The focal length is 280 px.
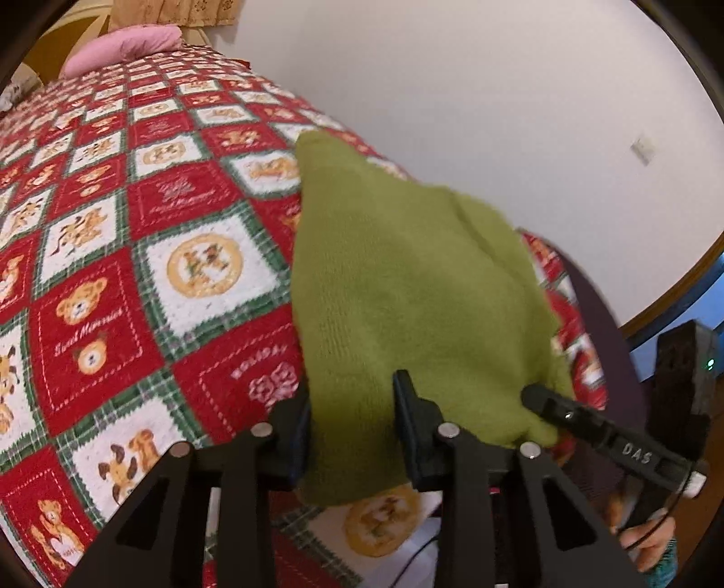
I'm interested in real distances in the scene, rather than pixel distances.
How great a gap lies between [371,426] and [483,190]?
1275 millimetres

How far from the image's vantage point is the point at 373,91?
1.194 m

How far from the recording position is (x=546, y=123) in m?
0.722

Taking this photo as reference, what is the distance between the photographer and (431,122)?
3.560 ft

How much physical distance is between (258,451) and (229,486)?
0.016m

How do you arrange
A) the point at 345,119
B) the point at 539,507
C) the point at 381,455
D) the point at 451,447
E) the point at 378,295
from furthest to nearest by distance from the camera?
the point at 345,119, the point at 378,295, the point at 381,455, the point at 451,447, the point at 539,507

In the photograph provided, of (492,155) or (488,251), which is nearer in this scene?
(488,251)

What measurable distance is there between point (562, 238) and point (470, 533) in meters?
1.257

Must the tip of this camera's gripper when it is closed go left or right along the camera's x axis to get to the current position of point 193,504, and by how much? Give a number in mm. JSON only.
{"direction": "left", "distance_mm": 43}

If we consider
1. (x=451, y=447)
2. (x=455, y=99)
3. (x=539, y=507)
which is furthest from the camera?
(x=455, y=99)

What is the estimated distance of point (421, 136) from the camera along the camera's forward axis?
1.163 metres

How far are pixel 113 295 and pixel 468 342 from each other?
0.214m

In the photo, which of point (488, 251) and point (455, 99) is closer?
point (488, 251)

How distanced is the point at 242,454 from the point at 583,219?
1268mm

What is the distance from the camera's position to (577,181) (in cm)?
74.9

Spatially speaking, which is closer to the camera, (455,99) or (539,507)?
(539,507)

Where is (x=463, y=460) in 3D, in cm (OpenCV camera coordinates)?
(2.9, 3.9, 6.2)

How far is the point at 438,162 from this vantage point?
1.173 metres

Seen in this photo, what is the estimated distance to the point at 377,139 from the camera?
134.1 centimetres

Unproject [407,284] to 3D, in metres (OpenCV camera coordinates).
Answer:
(0.029, -0.014, 0.149)

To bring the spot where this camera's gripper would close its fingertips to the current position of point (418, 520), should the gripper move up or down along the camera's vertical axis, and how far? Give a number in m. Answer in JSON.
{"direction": "down", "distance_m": 0.080}

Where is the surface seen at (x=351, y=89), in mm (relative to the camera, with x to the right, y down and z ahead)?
(-11, -1307, 1274)

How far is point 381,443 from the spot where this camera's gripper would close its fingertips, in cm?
3.2

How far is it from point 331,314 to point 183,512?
3.98 inches

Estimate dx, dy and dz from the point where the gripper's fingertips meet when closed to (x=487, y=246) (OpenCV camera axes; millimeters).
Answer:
(111, -88, 77)

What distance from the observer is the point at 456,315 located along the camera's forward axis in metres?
0.152

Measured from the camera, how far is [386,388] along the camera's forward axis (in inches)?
4.63
